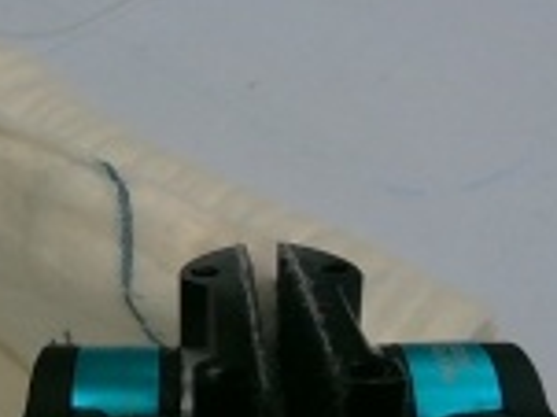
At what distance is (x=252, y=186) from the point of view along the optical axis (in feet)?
0.704

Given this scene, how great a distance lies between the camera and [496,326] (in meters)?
0.184

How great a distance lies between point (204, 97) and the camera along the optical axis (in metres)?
0.240

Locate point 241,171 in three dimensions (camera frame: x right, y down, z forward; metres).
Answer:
(-0.011, -0.010, 0.218)

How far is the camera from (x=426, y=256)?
205mm

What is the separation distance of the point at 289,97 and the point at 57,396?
17.8 cm

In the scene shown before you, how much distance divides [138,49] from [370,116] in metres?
0.075

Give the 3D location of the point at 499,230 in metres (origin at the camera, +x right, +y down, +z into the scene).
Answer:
(0.055, 0.006, 0.213)

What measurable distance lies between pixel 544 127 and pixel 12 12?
168 millimetres

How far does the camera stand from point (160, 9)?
0.883ft

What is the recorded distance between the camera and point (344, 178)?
22.1 cm

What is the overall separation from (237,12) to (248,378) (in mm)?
211

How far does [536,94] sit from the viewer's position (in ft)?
0.838

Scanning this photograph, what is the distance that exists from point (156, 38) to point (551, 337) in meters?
0.147

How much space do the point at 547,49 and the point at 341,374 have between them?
221 mm

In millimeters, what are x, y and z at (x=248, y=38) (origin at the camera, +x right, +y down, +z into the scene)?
(-10, -53, 262)

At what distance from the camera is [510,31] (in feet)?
0.914

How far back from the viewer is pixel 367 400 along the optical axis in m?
0.075
